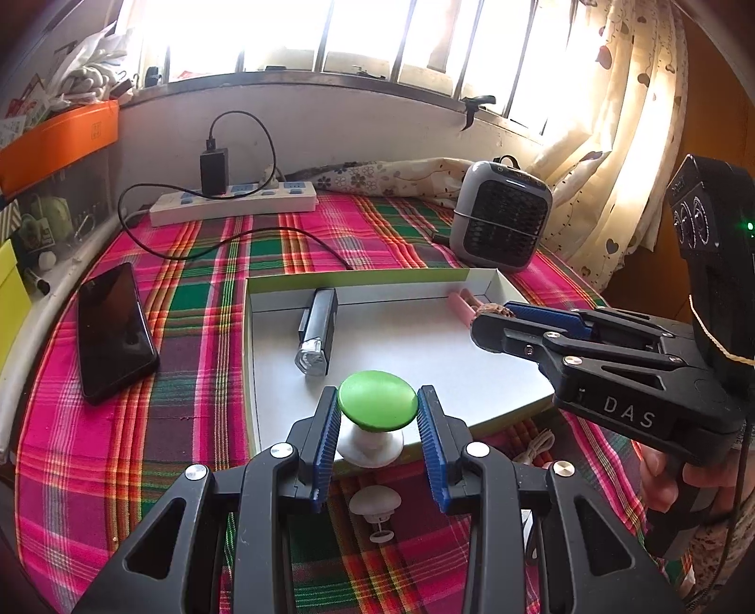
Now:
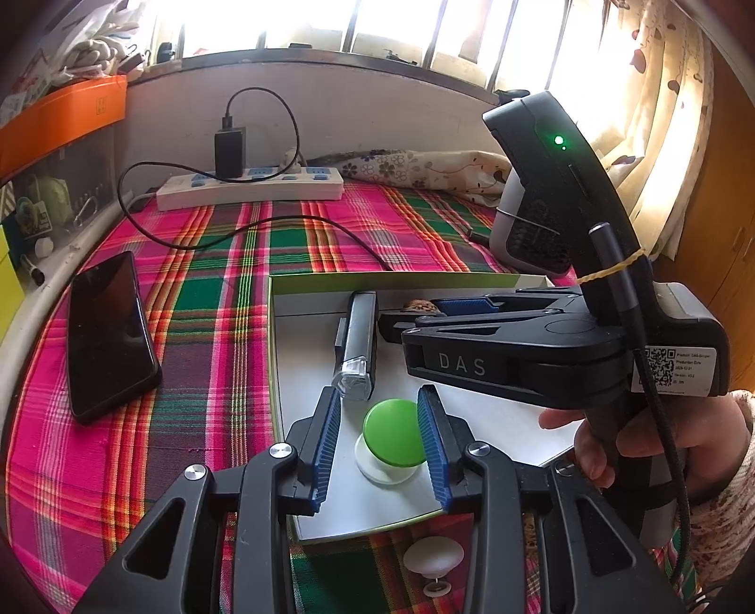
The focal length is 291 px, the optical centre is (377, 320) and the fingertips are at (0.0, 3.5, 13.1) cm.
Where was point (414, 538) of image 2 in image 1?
[361, 486]
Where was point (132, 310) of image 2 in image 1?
[131, 315]
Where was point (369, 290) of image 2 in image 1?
[329, 286]
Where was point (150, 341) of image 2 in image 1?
[149, 335]
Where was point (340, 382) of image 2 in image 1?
[302, 360]
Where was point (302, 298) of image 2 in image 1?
[274, 296]
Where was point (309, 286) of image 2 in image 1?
[280, 286]
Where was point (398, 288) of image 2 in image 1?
[356, 284]
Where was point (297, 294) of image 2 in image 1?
[270, 292]
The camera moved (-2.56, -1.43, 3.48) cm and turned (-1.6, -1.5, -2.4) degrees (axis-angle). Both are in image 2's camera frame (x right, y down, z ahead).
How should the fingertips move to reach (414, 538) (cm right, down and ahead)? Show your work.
In image 1: (361, 486)
Lens distortion: too large to triangulate
Depth by eye ≈ 11.0 cm
Right of the camera ≈ 1.8 cm
Down from the camera ≈ 10.4 cm
From the fingertips = (right, down, depth) - fingertips = (1.8, 10.4, 11.0) - (0.0, 3.5, 13.1) = (1.8, 6.9, -2.1) cm
Would the fingertips close on that exact spot? no
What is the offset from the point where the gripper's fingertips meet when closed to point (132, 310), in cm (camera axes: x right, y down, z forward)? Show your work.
In image 1: (131, 315)
Lens distortion: too large to triangulate
Depth by eye ≈ 15.5 cm
Right of the camera ≈ -17.7 cm
Down from the camera ≈ -0.8 cm
From the fingertips = (right, down, depth) - fingertips = (-17.7, -0.8, 15.5) - (0.0, 3.5, 13.1) = (-17.7, -4.3, 2.4) cm
Would the fingertips close on that exact spot? no
